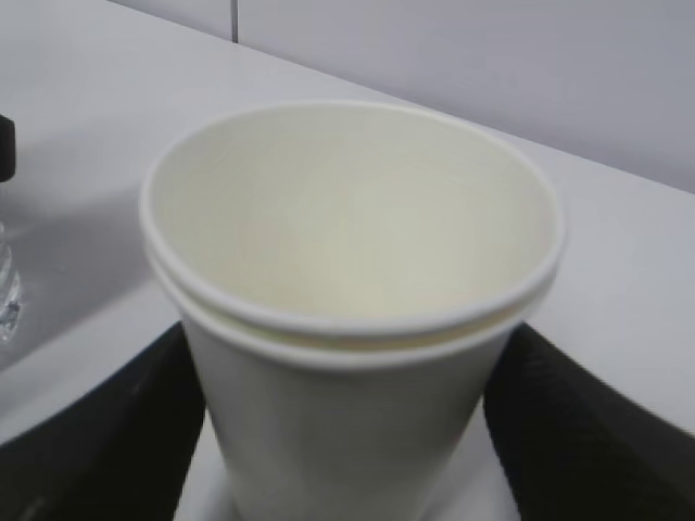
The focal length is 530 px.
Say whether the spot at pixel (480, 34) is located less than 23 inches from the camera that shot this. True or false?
true

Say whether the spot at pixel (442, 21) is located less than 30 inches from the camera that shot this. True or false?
true

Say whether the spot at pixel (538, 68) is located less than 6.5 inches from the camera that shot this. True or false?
false

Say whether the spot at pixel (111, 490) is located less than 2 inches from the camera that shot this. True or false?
false

